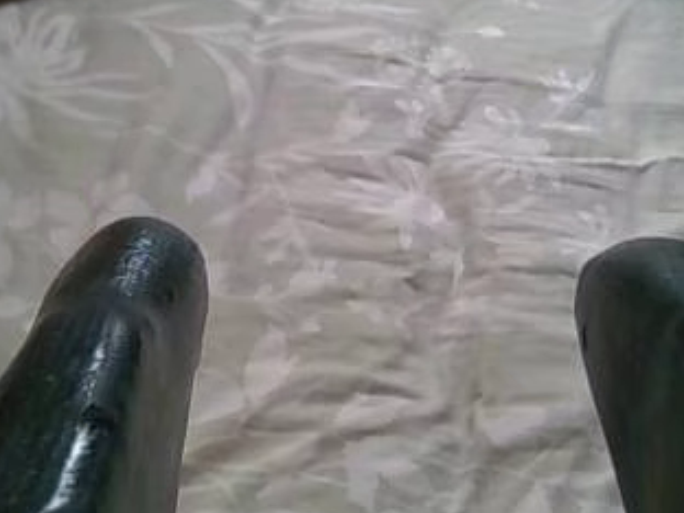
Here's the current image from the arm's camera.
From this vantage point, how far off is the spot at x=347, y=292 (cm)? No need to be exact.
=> 53 centimeters.
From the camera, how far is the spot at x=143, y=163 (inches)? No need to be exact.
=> 23 inches.
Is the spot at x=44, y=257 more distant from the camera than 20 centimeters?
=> Yes.
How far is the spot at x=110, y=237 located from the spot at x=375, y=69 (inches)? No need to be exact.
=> 25 inches.
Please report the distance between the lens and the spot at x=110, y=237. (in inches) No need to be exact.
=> 4 inches.
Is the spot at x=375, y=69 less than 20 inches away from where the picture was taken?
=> No.
